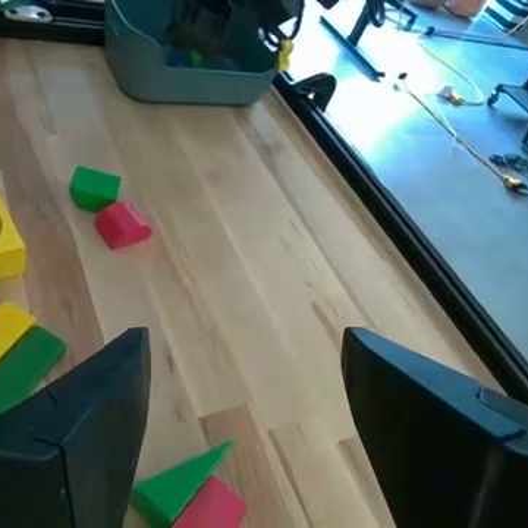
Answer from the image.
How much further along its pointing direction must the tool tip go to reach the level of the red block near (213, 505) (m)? 0.107 m
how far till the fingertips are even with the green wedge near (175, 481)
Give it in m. 0.101 m
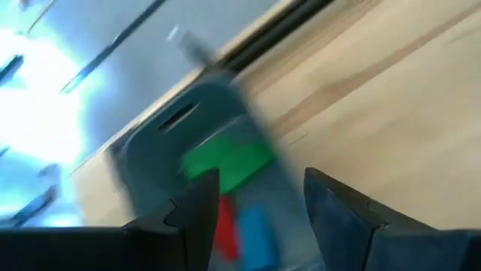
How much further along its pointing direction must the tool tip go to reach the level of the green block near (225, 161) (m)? 0.150 m
